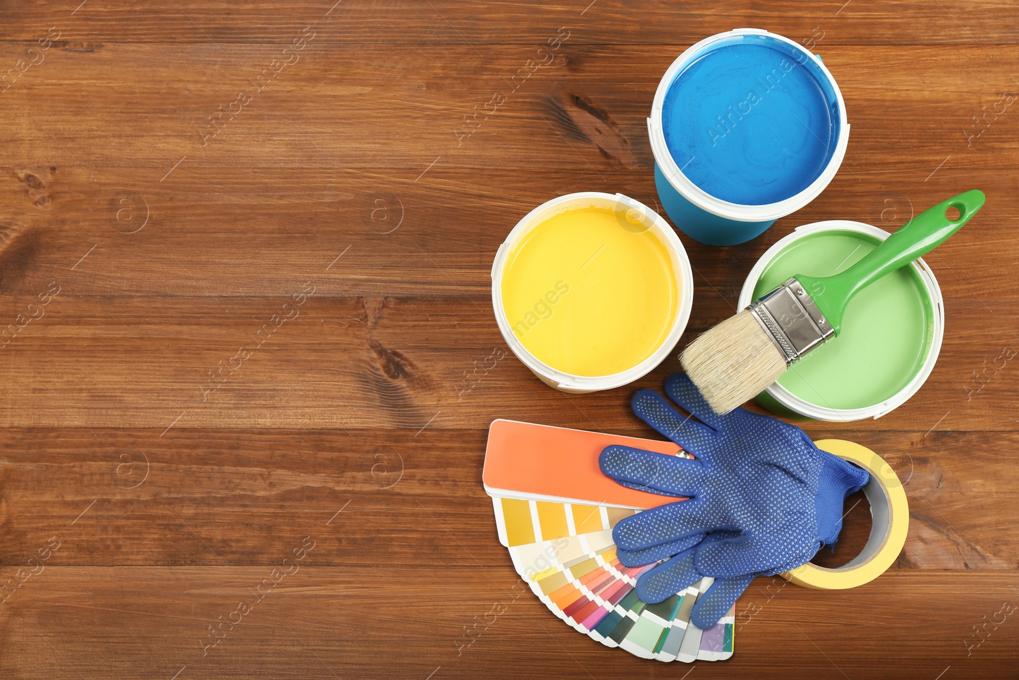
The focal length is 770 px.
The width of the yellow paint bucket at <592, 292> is 143 mm.
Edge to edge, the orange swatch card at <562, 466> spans 54 mm.
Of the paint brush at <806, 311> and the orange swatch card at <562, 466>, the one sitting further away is the orange swatch card.
